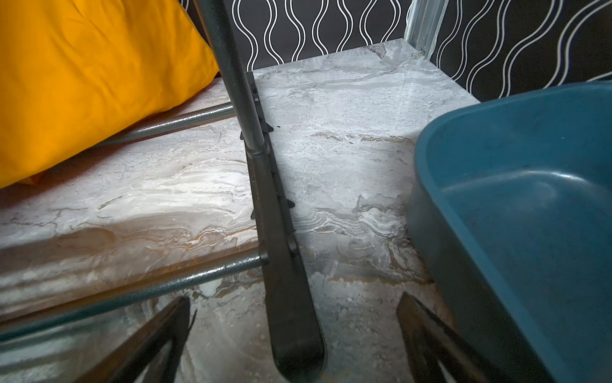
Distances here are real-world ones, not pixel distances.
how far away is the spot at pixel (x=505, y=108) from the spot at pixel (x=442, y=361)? Straight line: 15.2 cm.
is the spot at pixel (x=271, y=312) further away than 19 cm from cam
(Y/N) N
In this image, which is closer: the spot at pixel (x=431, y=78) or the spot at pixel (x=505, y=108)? The spot at pixel (x=505, y=108) is closer to the camera.
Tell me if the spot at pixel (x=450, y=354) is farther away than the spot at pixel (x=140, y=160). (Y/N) N
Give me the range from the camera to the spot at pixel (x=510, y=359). Estimated at 8.1 cm.
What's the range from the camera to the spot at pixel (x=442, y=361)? It's about 7.1 cm away.
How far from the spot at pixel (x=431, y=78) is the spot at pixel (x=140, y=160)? Around 37.2 cm.
